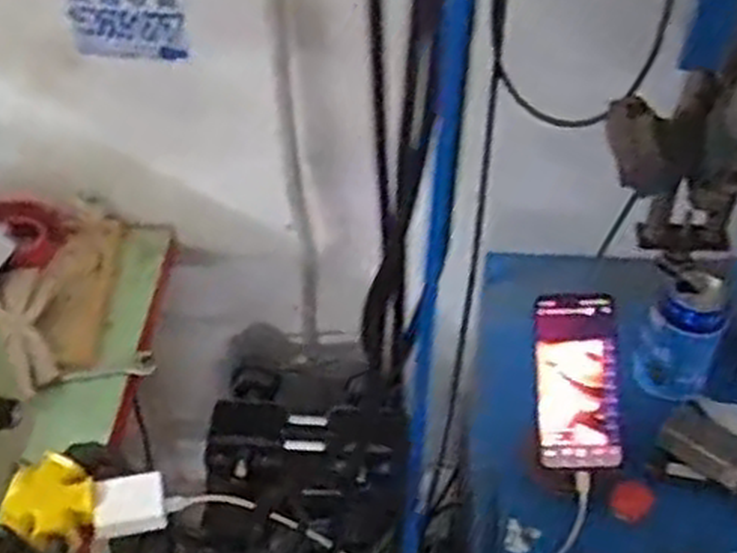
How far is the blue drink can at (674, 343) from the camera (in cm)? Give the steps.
Opposite edges: (705, 271), (657, 398)
Real size across the line of sight ≈ 13.4 cm
Size in the image = √((705 - 657)² + (398 - 271)²) = 136 px
Focal length ≈ 970 px
Depth = focal length · real size / size in the image = 970 · 13.4 / 136 = 95.6 cm
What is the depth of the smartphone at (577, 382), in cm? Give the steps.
Opposite edges: (572, 293), (581, 470)
Real size across the line of sight ≈ 16.3 cm
Size in the image = √((581 - 572)² + (470 - 293)²) = 177 px
Depth = focal length · real size / size in the image = 970 · 16.3 / 177 = 89.3 cm
